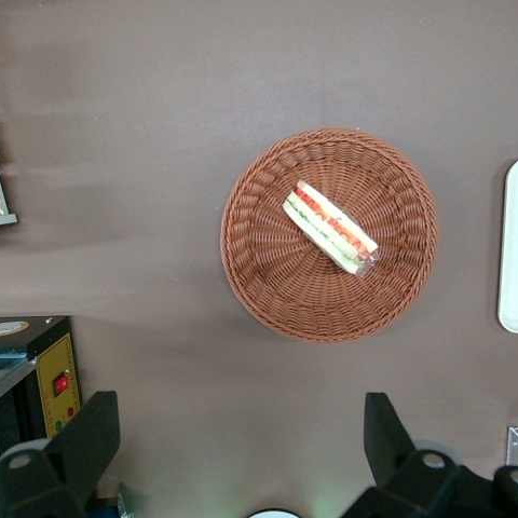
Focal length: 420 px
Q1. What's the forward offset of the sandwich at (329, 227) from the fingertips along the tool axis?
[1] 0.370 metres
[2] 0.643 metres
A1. 1

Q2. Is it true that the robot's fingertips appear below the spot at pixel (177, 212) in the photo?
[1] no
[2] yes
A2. 2

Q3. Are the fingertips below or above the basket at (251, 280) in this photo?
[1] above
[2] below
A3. 2

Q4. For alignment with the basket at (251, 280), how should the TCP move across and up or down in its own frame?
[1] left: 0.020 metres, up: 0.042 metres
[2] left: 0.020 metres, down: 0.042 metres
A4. 2

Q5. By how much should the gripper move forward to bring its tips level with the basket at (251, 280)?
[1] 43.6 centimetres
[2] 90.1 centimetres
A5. 1

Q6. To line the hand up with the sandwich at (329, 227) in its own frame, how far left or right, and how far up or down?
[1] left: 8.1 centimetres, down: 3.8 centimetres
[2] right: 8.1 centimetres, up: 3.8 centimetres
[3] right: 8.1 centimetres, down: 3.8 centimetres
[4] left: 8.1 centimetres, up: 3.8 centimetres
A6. 2

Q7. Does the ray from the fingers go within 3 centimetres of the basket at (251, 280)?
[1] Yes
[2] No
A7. 2

